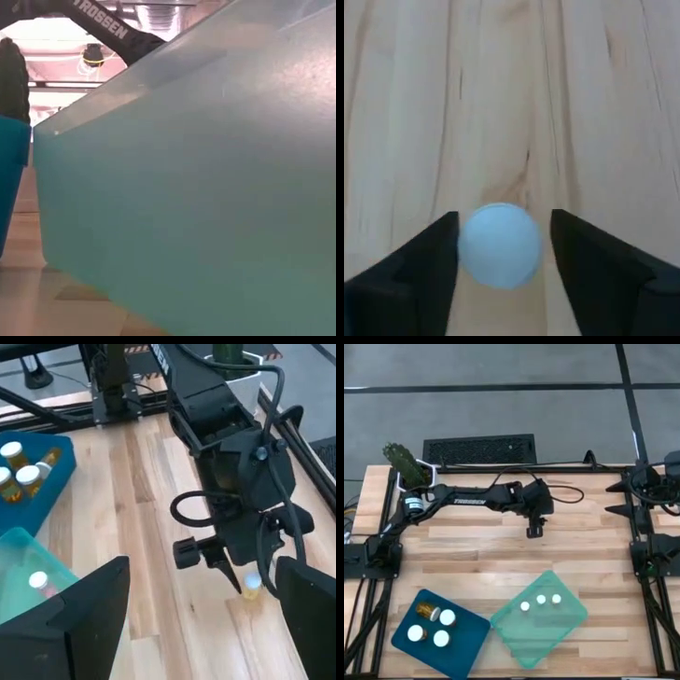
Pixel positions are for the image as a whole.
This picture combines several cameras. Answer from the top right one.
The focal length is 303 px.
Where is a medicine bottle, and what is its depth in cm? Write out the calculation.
Location: (499, 244)
Edges: (500, 202), (500, 289)
Size in the image = 289 - 202 = 87 px
True size ≈ 2.6 cm
Distance = focal length × true size / size in the image = 303 × 2.6 / 87 = 9.1 cm
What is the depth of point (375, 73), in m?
0.197
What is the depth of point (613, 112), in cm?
16.4
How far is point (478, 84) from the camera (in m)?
0.182
